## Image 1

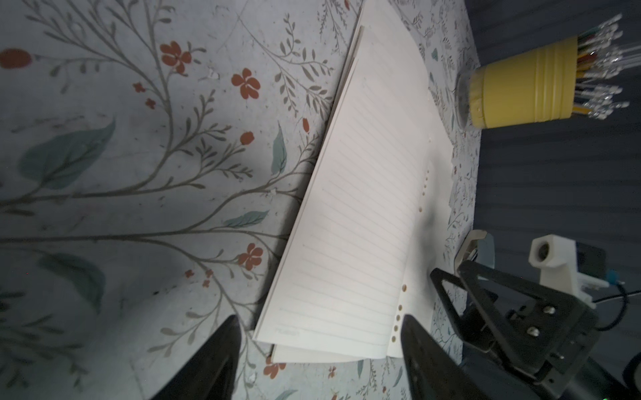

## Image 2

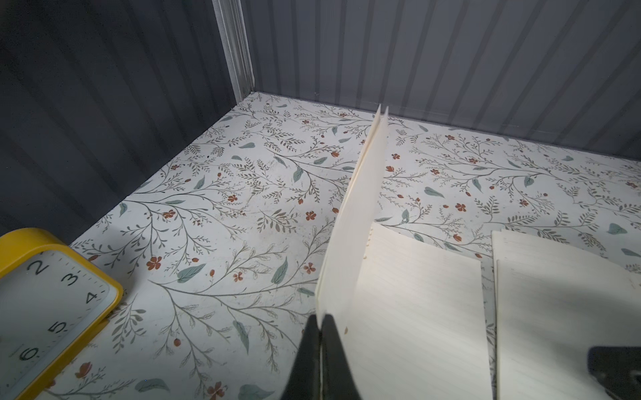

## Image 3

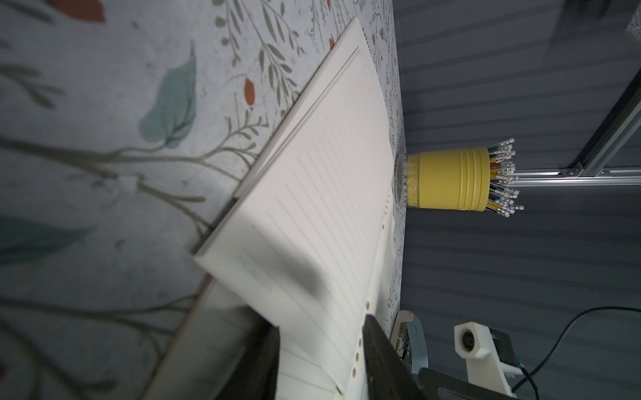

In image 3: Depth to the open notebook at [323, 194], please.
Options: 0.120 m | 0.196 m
0.120 m
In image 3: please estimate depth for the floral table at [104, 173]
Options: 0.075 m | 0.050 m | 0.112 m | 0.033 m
0.050 m
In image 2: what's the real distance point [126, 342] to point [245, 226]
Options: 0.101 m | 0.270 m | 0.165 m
0.165 m
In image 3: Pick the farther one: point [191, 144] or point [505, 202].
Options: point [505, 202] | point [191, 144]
point [505, 202]
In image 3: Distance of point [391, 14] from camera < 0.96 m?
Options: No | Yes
Yes
